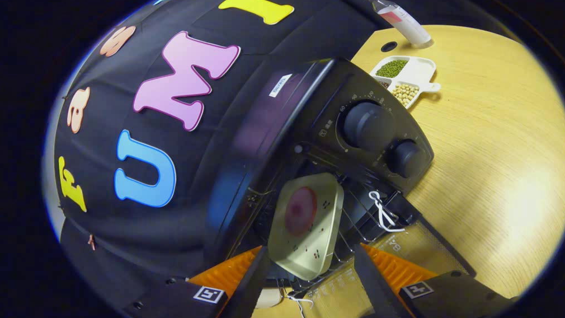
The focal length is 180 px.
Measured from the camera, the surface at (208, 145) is 60.9 centimetres away.
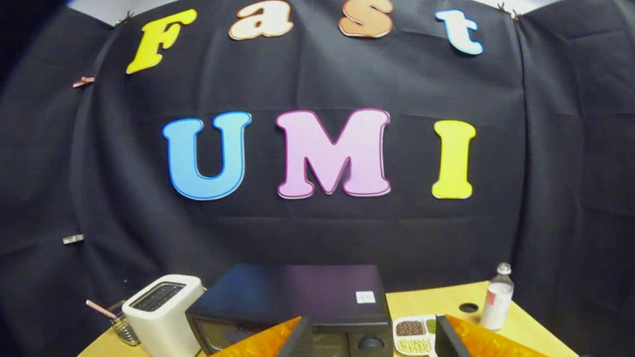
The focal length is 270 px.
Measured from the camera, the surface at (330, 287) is 43.6 centimetres away.
